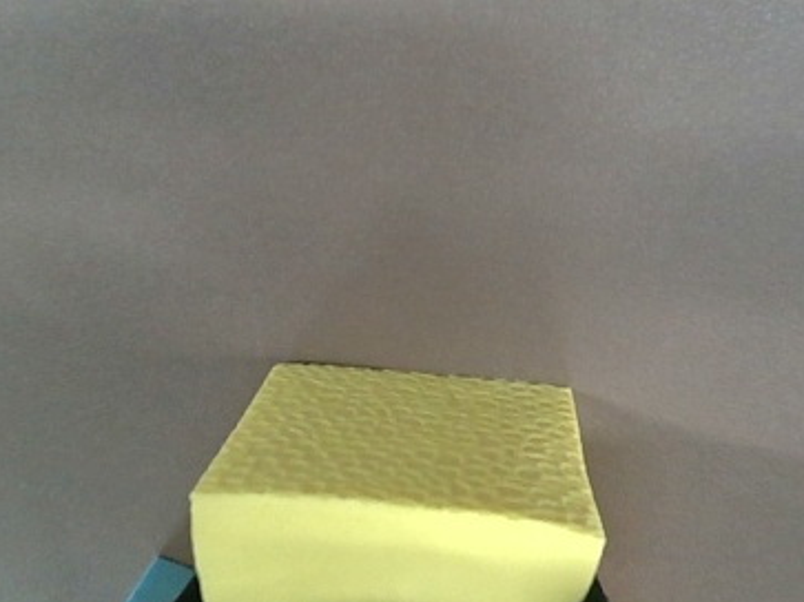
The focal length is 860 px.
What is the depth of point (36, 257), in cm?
17.7
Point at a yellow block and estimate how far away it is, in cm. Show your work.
Position in the image: (399, 534)
Opposite edges: (198, 571), (594, 571)
Size in pixels = 594 - 198 = 396 px
True size ~ 5.4 cm
Distance = focal length * true size / size in pixels = 860 * 5.4 / 396 = 11.7 cm
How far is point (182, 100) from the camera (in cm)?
16.6
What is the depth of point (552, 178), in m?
0.164
